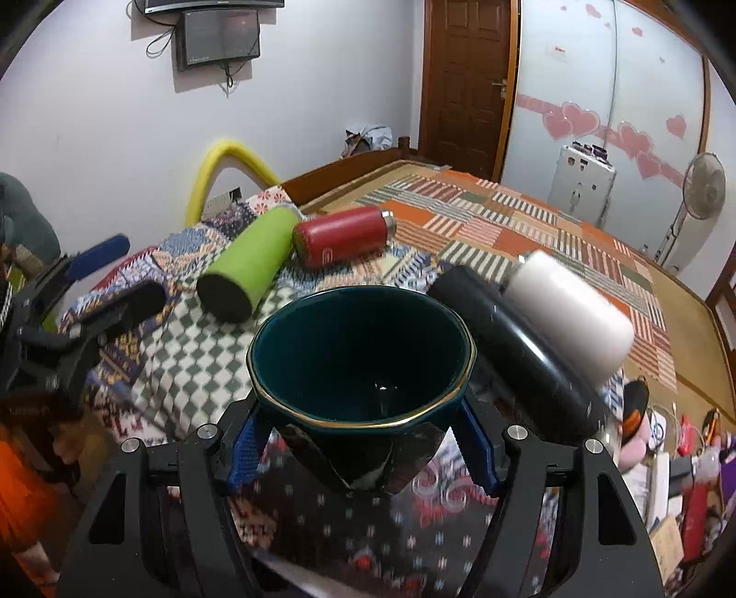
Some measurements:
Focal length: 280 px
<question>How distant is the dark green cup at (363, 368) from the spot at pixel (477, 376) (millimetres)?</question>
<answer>138</answer>
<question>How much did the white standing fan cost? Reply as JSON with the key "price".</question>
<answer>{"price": "can't tell from the photo"}</answer>
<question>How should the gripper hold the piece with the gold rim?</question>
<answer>Gently and level, with light, even pressure.</answer>
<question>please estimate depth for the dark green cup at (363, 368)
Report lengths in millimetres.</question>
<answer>142</answer>
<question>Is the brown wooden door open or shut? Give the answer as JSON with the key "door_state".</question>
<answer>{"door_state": "shut"}</answer>
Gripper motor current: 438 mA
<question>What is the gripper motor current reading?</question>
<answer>The gripper motor current is 438 mA.</answer>
